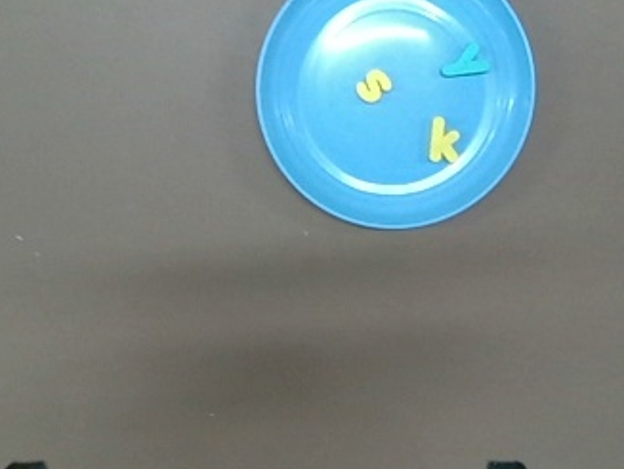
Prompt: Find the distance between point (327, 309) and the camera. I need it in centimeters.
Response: approx. 57.1 cm

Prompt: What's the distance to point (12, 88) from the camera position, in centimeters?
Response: approx. 53.9 cm

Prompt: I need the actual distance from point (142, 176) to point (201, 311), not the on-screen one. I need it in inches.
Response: approx. 4.4 in

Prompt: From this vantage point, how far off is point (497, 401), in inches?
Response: approx. 23.0 in

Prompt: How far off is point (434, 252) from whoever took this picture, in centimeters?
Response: approx. 56.3 cm

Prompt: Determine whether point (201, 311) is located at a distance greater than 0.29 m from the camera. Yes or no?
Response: yes

